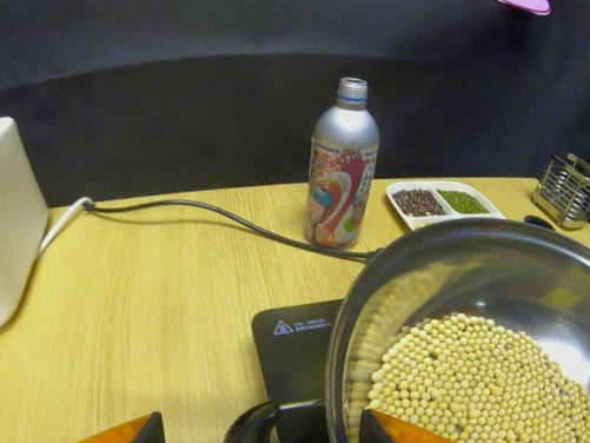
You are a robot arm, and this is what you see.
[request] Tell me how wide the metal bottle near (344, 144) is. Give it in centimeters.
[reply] I'd put it at 5.6 centimeters.
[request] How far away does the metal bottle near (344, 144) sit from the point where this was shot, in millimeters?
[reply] Approximately 291 millimeters.
